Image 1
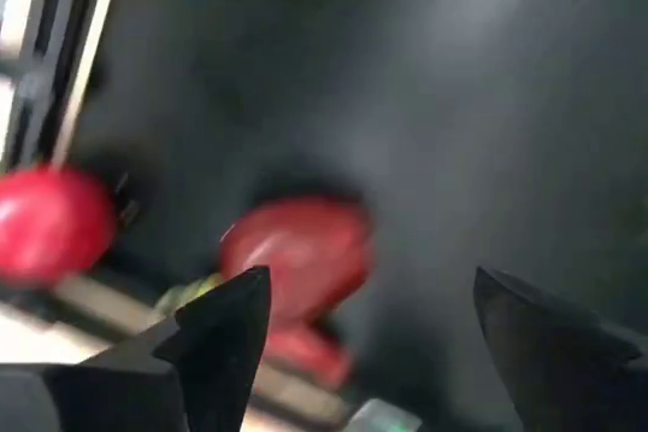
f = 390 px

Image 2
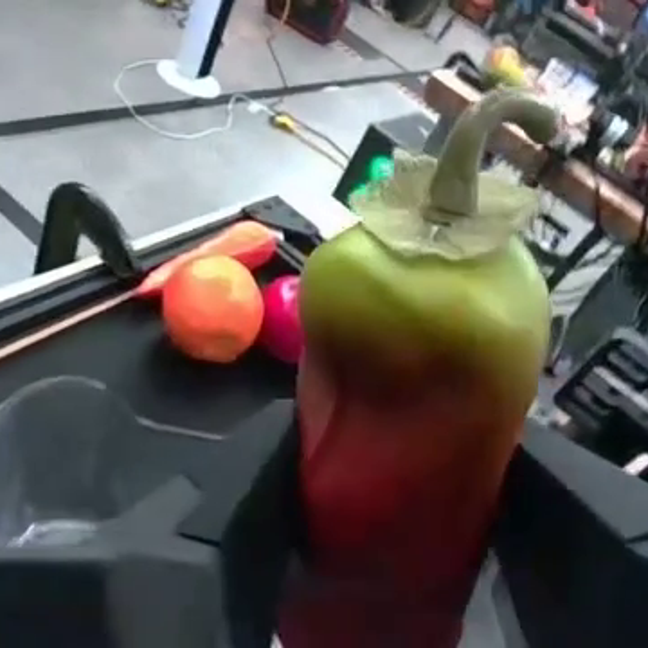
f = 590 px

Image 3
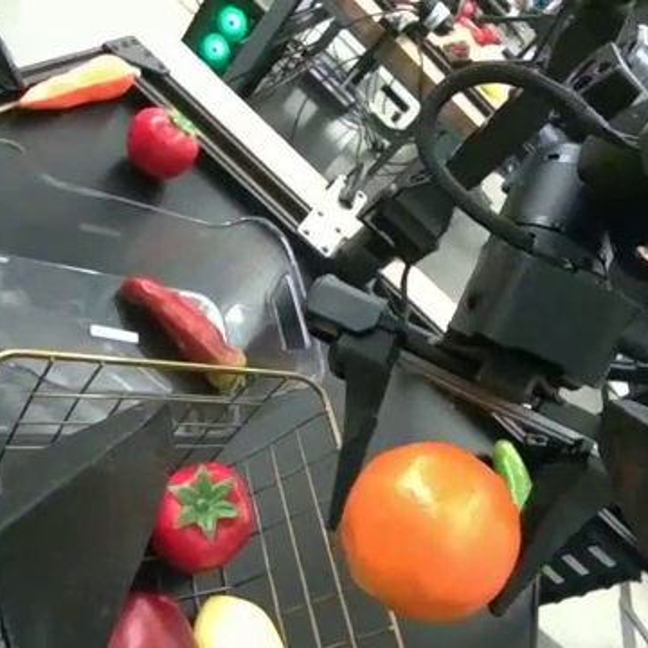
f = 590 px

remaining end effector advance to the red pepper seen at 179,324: 362 millimetres.
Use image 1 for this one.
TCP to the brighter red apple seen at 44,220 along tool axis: 108 millimetres.
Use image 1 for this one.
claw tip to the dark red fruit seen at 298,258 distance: 114 millimetres.
